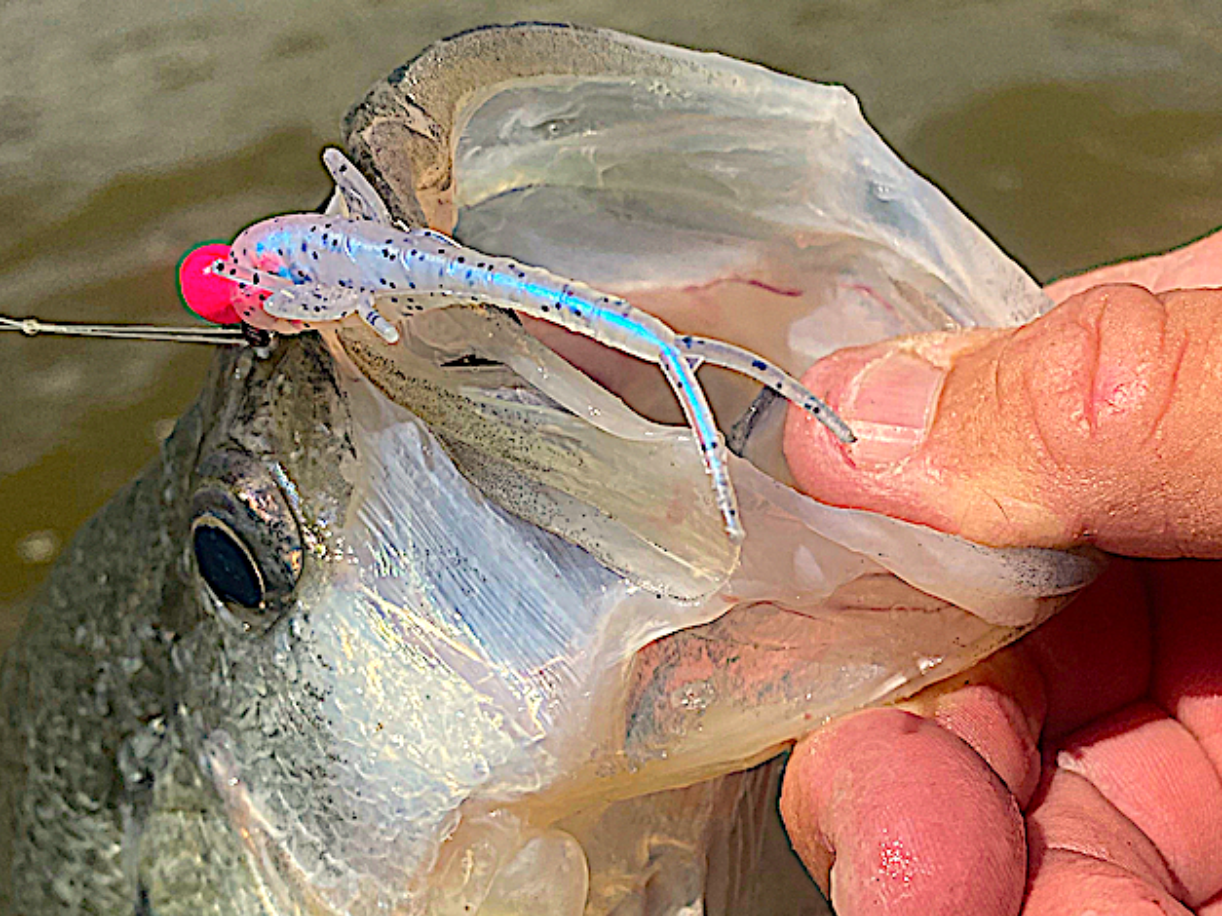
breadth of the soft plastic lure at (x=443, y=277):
1.0 cm
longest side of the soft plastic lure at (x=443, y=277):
5.7 cm
